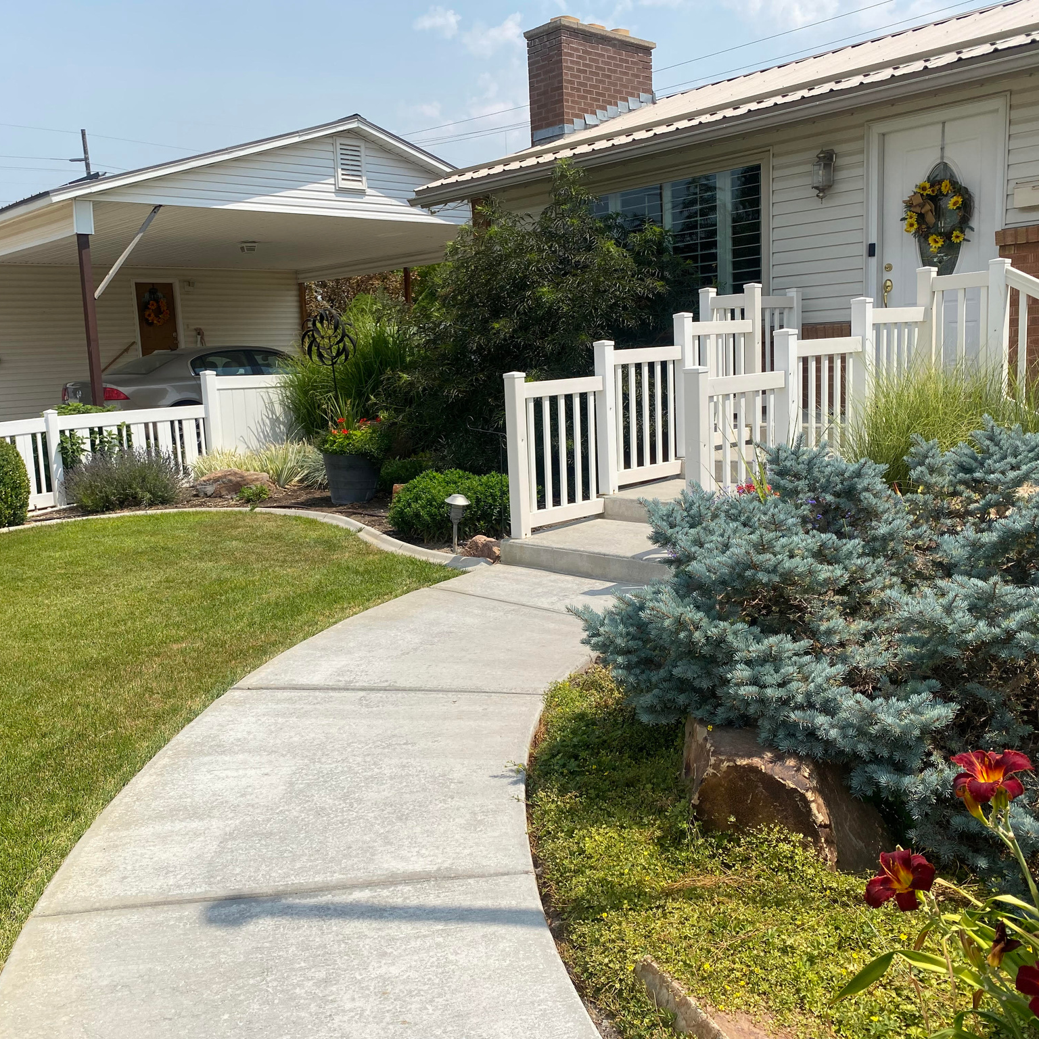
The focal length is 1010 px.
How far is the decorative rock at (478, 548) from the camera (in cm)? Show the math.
Edge pixels: (461, 545), (500, 554)
Real size ≈ 28.0 cm
Size in pixels = √((500 - 461)² + (554 - 545)²) = 40 px
Depth = focal length × real size / size in pixels = 1010 × 28.0 / 40 = 707.0 cm
